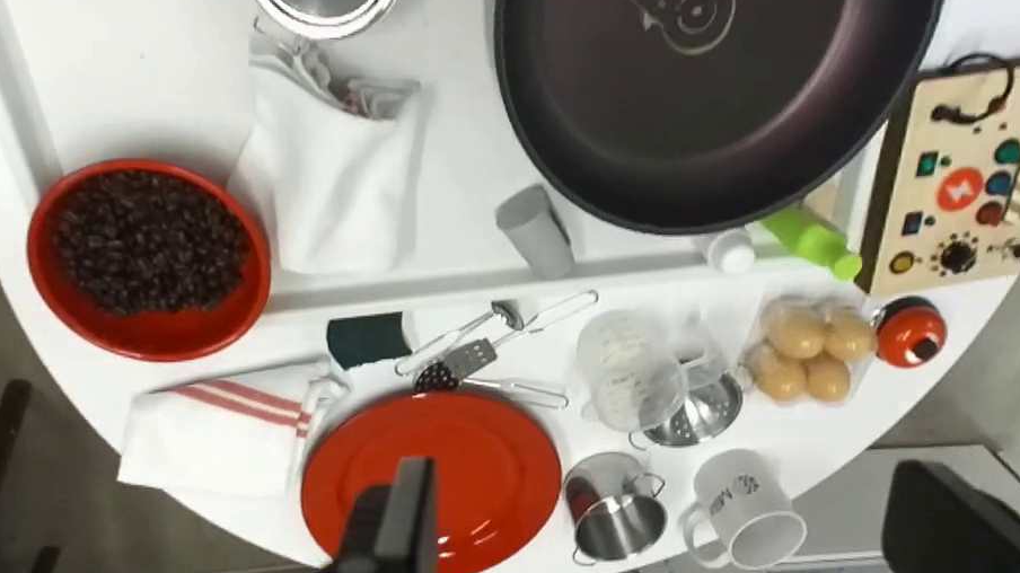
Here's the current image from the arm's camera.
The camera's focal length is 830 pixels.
(1) From end to end, how long is the white towel at (217, 433)?
A: 9.4cm
B: 5.0cm
C: 17.4cm
Solution: C
(2) What's the 3D distance the grey cylinder at (528, 221) to the pan at (698, 95)?
A: 9.8cm
B: 16.0cm
C: 26.3cm
D: 43.1cm
Solution: B
(3) Give me the width of the white towel at (217, 433), please.
A: 31.0cm
B: 10.6cm
C: 18.1cm
Solution: B
